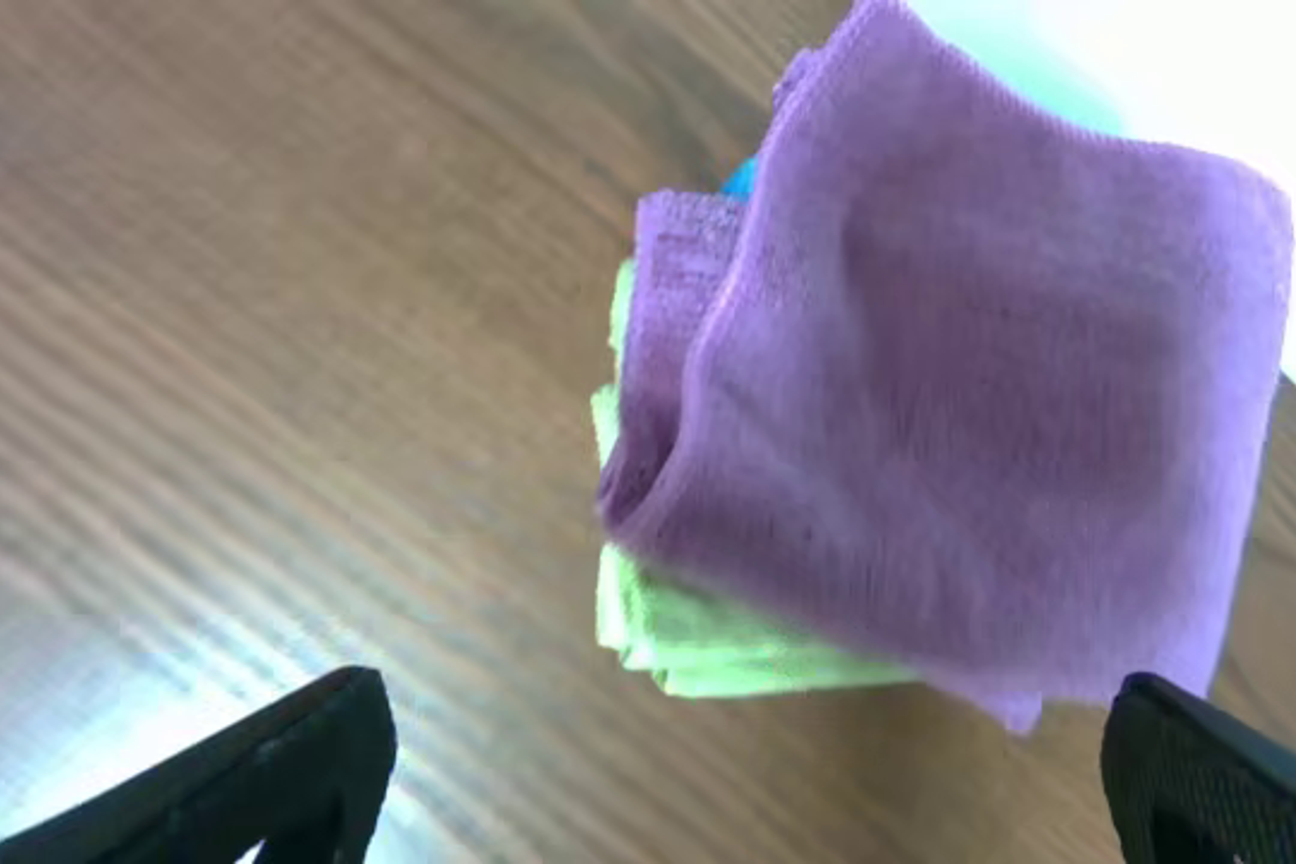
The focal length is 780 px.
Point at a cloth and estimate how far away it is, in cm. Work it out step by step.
Position in the image: (951, 361)
Opposite edges: (636, 228), (1253, 483)
Apparent span = sqrt((1253 - 636)^2 + (483 - 228)^2) = 668 px
Actual span ≈ 15.3 cm
Distance = focal length * actual span / apparent span = 780 * 15.3 / 668 = 17.9 cm
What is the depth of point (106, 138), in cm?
24.1
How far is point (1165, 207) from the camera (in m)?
0.17
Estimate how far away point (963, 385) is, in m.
0.17
